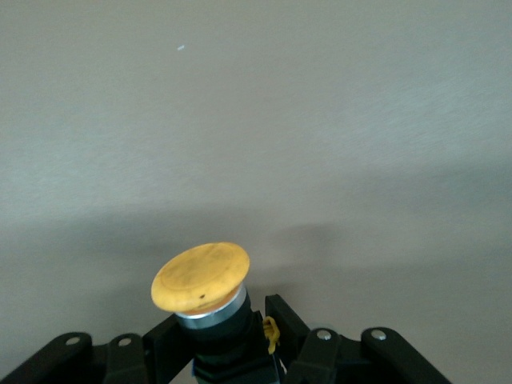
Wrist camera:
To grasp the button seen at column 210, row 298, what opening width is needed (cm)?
4 cm

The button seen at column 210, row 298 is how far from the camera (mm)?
110 mm

